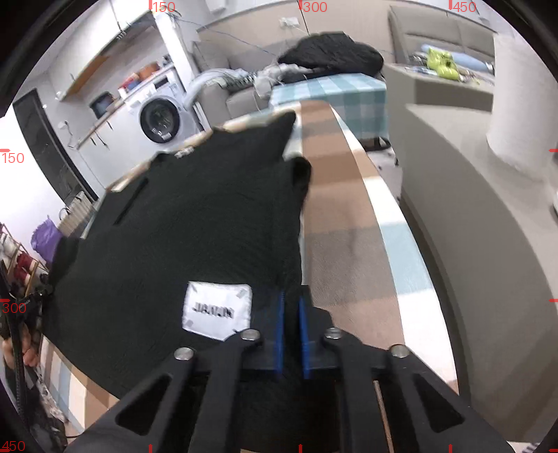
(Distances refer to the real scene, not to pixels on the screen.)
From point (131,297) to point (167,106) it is 224.0 centimetres.
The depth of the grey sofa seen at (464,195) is 14.0 centimetres.
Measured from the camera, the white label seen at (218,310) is 15.0 centimetres away.
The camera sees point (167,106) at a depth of 156.6 centimetres.
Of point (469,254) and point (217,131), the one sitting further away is point (217,131).
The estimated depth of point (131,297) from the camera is 17.6 centimetres.
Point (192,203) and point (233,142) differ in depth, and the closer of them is point (192,203).
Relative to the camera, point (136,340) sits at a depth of 14.6 centimetres.
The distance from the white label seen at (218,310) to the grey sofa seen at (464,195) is 23.4 centimetres.
